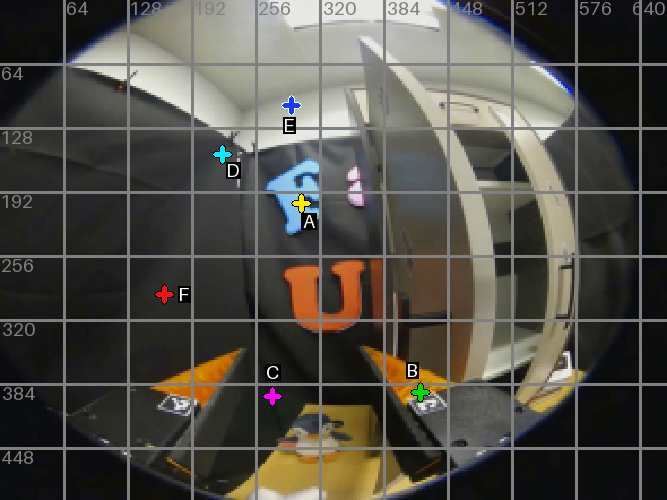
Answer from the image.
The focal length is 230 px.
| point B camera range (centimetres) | 8 |
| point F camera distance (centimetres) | 49 |
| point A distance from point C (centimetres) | 107 |
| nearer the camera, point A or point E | point A |
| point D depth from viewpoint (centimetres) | 80 |
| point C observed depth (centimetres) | 83 |
